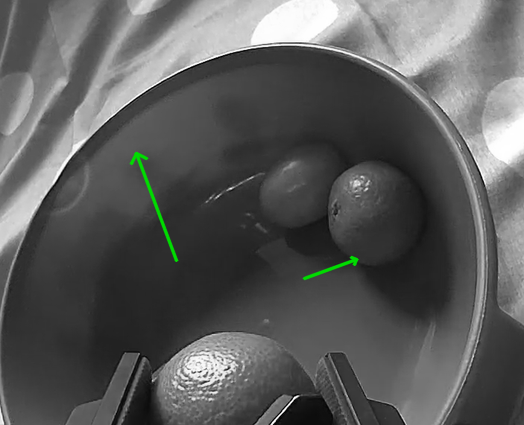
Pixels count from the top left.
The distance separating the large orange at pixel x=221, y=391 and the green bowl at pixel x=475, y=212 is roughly 7.9 centimeters.
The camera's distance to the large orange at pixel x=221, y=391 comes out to 9.9 centimeters.
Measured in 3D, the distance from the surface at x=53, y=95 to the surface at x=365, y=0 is 29.3 centimeters.
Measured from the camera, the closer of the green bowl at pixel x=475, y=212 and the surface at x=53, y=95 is the green bowl at pixel x=475, y=212.
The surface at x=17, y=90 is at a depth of 43.0 centimeters.
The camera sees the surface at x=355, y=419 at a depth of 8.7 centimeters.
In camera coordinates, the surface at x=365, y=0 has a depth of 28.6 centimeters.
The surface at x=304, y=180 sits 20.5 centimeters from the camera.
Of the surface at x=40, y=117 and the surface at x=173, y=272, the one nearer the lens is the surface at x=173, y=272.
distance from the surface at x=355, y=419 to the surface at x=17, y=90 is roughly 47.6 centimeters
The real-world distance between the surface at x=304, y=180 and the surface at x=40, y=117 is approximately 30.5 centimeters.
